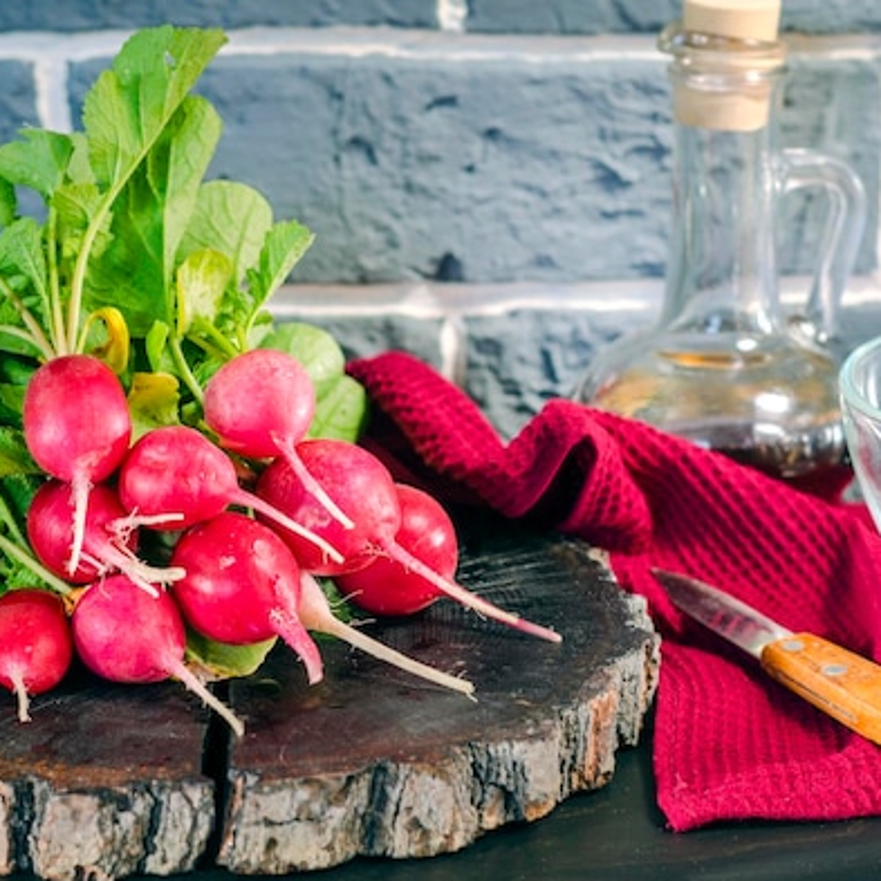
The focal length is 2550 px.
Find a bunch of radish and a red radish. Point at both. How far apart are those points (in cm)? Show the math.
Bunch of radish: at (209, 532), depth ≈ 68.0 cm
Red radish: at (371, 507), depth ≈ 69.4 cm
Offset in the image plane ≈ 4.3 cm
Depth offset = 69.4 - 68.0 = 1.4 cm
Total distance = √(offset in the image plane² + depth offset²) = √(4.3² + 1.4²) = 4.5 cm
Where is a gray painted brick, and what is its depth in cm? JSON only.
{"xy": [489, 158], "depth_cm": 89.4}
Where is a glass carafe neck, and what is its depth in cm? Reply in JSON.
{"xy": [722, 184], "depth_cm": 82.0}
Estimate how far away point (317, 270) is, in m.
0.905
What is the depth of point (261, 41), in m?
0.877
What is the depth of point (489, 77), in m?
0.882
